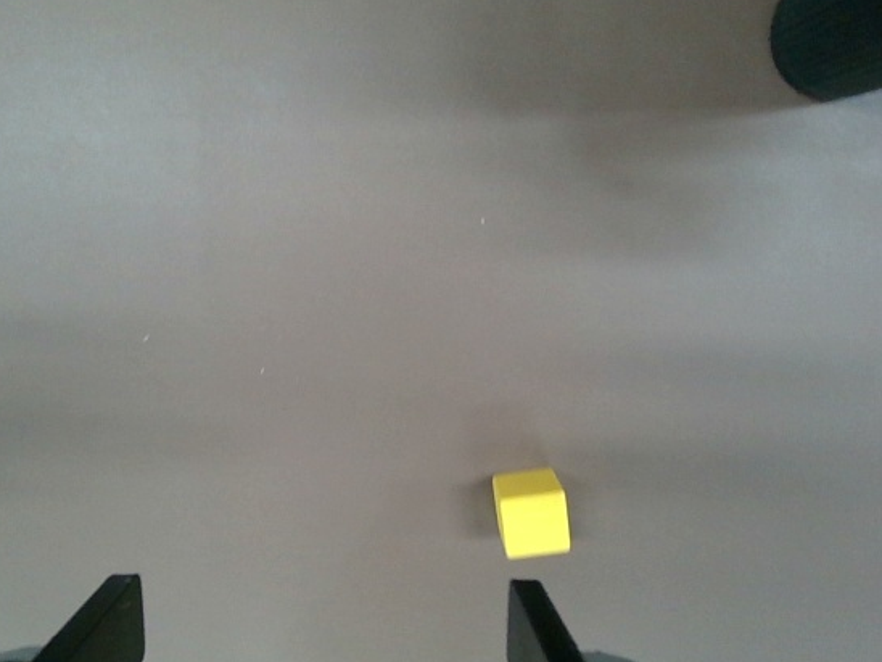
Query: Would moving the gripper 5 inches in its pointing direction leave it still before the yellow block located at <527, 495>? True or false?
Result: True
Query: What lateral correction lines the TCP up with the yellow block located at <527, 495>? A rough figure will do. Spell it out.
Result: Right by five inches
